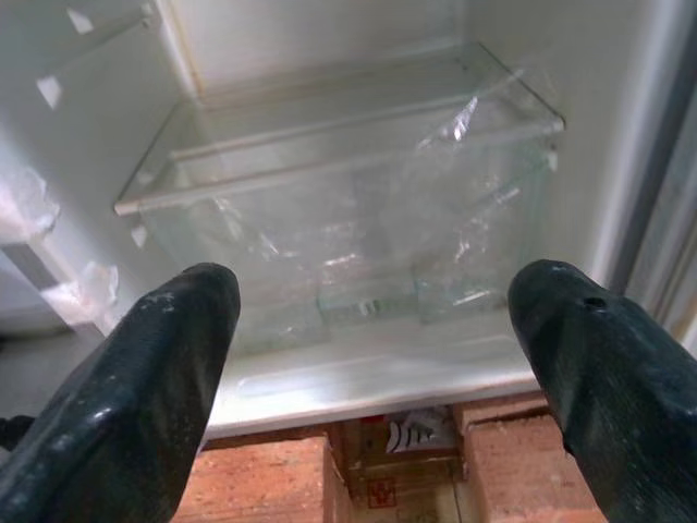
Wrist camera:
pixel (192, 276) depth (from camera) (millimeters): 88
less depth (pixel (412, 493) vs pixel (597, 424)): pixel (597, 424)
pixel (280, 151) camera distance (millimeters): 479
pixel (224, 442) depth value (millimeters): 507
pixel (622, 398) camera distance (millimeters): 65
